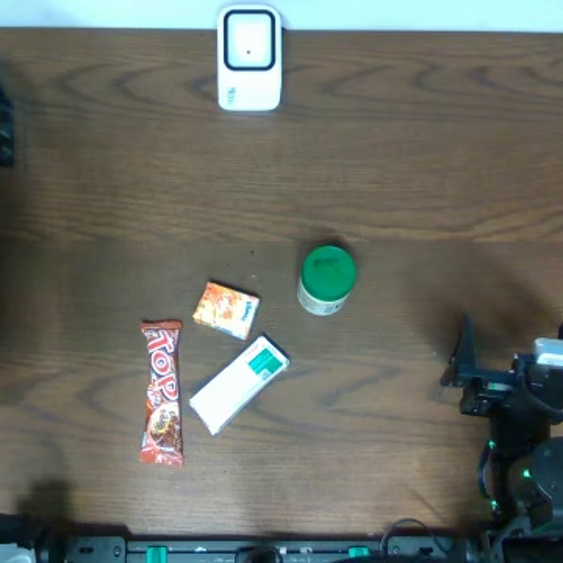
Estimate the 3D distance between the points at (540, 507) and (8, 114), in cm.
53.3
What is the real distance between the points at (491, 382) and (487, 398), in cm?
1.8
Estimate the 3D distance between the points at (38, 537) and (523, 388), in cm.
49.3
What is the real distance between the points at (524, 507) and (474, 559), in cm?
10.0
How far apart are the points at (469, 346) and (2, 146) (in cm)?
48.5
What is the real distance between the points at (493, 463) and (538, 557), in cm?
9.3
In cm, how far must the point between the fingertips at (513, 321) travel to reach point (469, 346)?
7.6
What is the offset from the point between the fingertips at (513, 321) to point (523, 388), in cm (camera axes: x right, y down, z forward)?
-2.0, 6.1, -7.1
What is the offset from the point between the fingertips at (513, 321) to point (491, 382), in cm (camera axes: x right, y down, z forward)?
-4.8, 5.6, -6.7
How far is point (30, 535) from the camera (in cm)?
68.7
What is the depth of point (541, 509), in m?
0.601
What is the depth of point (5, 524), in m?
0.709
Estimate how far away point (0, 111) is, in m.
0.512
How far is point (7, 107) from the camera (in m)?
0.511
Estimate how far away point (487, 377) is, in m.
0.698
